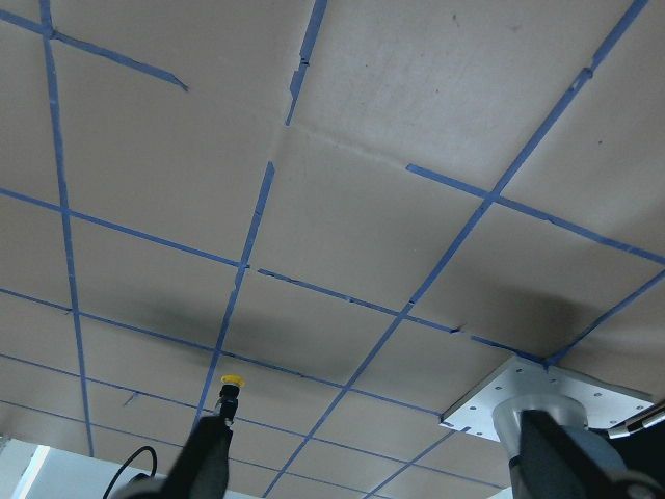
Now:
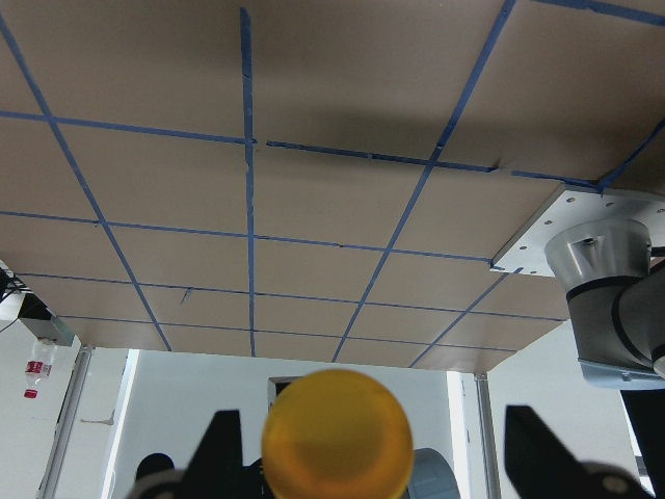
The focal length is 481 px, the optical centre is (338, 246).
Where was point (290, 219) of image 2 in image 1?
[260, 342]
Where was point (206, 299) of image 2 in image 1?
[150, 407]
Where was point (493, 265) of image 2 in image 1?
[442, 420]
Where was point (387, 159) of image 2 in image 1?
[363, 304]
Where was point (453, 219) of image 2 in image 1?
[412, 370]
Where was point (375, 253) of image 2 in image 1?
[333, 388]
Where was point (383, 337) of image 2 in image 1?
[322, 478]
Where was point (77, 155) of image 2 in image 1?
[76, 246]
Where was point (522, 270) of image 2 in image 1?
[469, 430]
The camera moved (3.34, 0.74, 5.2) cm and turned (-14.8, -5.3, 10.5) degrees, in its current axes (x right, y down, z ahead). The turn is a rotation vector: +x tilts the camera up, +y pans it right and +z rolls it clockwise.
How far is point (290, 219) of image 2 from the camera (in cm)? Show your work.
Match in image 1: (260, 342)
Lens distortion: small
With the camera's turn undone = (260, 342) rotated by (14.8, 5.3, -10.5) degrees = (313, 225)
Disparity in x = 313 - 290 = 23 px
Pixels from centre = 313 - 338 = -25 px
Depth = (focal length · move right - pixels from centre · move ahead) / disparity = (481 · 3.34 - (-25) · 5.2) / 23 = (1606.54 - (-130)) / 23 = 1736.54 / 23 = 75.5 cm
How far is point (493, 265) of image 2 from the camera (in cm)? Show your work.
Match in image 1: (442, 420)
Lens distortion: small
With the camera's turn undone = (442, 420) rotated by (14.8, 5.3, -10.5) degrees = (501, 267)
Disparity in x = 501 - 493 = 8 px, too small to triangulate
Depth ≈ 87.8 cm
